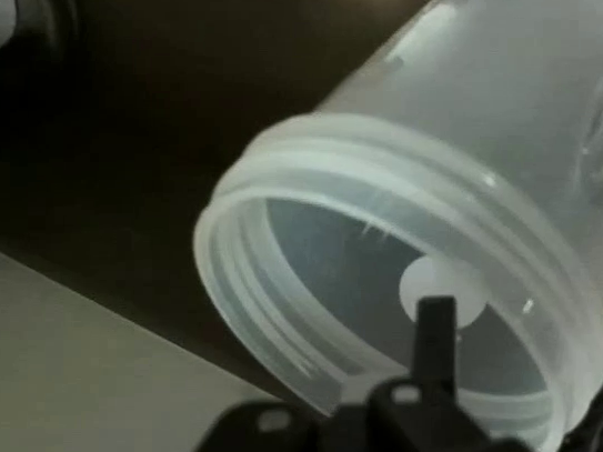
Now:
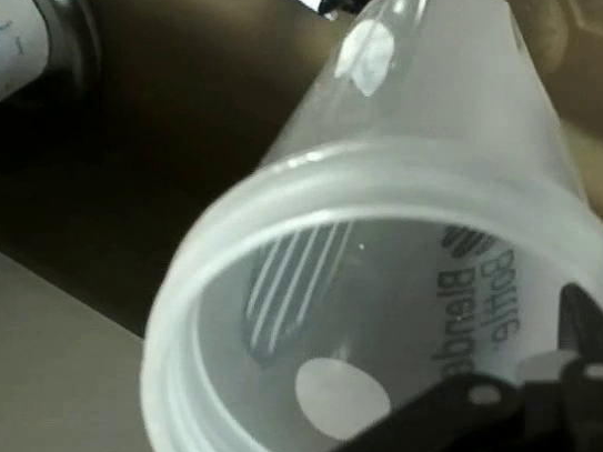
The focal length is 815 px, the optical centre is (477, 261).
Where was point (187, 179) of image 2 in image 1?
[190, 149]
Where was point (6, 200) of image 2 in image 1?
out of view
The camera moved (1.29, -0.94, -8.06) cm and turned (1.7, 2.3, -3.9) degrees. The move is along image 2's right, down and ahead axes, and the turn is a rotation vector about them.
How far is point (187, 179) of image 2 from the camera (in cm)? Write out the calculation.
In image 1: (190, 149)
Lens distortion: small
With the camera's turn undone = (190, 149) rotated by (-1.7, -2.3, 3.9) degrees = (162, 151)
Parallax in y = 151 - 179 = -28 px
Pixels from centre = 151 - 261 = -110 px
Depth = (focal length · move down - pixels from centre · move ahead) / parallax = (815 · (-0.94) - (-110) · (-8.06)) / (-28) = (-766.1 - 886.6) / (-28) = -1652.7 / (-28) = 59.0 cm
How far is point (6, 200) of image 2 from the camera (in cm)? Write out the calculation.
In image 1: out of view, so can't triangulate
Depth by eye ≈ 57.5 cm
